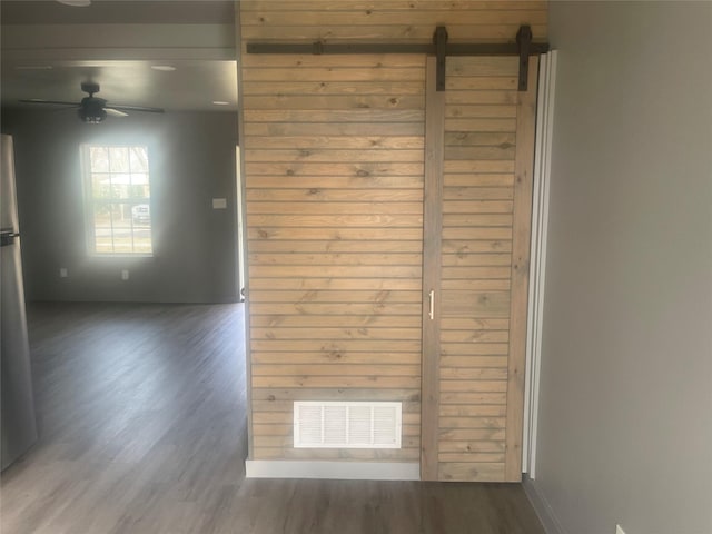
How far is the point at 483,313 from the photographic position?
2.48 meters

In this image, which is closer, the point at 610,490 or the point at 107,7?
the point at 610,490

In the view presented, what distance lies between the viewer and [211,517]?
7.57ft

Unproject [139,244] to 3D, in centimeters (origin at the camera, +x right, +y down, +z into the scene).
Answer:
(-290, -31, 680)

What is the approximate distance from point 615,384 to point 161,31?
9.59 feet

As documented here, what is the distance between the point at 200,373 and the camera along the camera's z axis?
4.18m

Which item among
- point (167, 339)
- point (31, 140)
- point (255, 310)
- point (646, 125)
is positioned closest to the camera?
point (646, 125)

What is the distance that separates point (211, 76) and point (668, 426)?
4258 mm

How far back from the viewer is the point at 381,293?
98.3 inches

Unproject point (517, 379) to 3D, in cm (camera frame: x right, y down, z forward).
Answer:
(80, 56, 250)

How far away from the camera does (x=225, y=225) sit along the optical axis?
21.9 ft

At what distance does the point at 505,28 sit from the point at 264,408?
2.17 meters

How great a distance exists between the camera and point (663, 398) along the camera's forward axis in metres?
1.35

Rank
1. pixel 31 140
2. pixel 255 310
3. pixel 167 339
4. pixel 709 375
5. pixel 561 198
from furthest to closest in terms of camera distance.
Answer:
pixel 31 140
pixel 167 339
pixel 255 310
pixel 561 198
pixel 709 375

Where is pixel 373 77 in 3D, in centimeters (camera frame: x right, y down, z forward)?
(8, -89, 238)

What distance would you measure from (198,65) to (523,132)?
275 centimetres

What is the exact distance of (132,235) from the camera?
6.79 metres

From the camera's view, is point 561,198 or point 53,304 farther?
point 53,304

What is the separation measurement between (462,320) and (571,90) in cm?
112

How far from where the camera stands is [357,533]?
2.21 metres

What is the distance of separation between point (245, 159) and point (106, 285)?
5261 mm

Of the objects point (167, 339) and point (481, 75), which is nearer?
point (481, 75)

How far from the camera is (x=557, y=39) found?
2174mm
